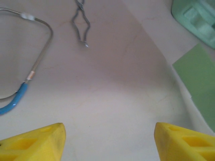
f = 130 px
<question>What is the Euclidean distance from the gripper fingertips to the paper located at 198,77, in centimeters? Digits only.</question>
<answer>29.8</answer>
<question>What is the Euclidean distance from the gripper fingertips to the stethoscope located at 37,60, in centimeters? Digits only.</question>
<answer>21.1</answer>
